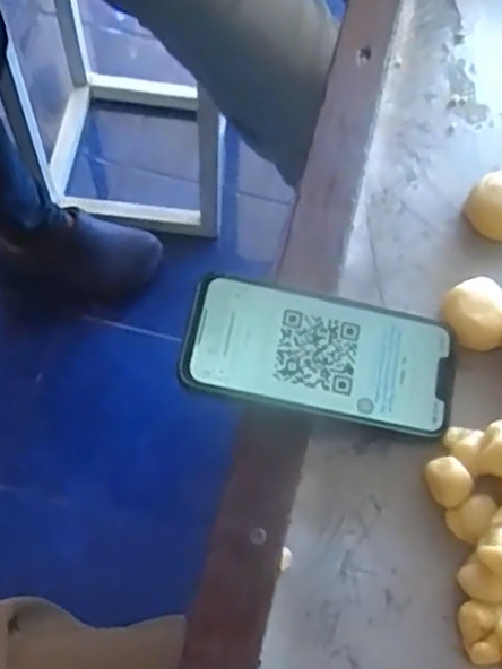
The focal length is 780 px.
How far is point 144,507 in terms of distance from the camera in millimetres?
1063

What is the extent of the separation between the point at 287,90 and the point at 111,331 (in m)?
0.584

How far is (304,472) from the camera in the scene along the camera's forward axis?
0.400 meters

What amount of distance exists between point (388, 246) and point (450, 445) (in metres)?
0.130

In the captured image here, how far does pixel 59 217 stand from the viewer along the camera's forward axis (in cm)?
116.5

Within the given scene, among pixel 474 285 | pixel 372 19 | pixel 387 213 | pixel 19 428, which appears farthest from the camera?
pixel 19 428

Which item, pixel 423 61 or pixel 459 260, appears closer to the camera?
pixel 459 260

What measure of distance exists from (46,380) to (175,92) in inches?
21.83

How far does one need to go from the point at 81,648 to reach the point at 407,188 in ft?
1.174

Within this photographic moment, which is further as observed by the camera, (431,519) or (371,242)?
(371,242)

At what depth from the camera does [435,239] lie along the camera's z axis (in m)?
0.474

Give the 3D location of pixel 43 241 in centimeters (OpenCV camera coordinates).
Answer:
(-31.0, -13.6, 117.8)

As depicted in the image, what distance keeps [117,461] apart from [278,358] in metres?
0.746

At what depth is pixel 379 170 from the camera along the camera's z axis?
0.495m

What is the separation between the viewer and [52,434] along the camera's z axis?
114.2 centimetres

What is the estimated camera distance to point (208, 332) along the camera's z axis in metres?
0.417

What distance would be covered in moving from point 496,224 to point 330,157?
0.357ft

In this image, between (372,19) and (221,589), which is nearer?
(221,589)

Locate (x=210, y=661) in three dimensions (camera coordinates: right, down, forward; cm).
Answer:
(-1.9, 15.2, 34.9)

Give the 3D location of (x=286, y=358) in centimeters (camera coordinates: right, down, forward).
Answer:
(1.9, 1.4, 41.3)

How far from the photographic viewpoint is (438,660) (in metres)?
0.362

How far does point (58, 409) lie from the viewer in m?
1.159

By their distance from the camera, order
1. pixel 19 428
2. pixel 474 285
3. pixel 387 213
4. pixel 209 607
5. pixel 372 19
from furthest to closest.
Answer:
pixel 19 428 → pixel 372 19 → pixel 387 213 → pixel 474 285 → pixel 209 607
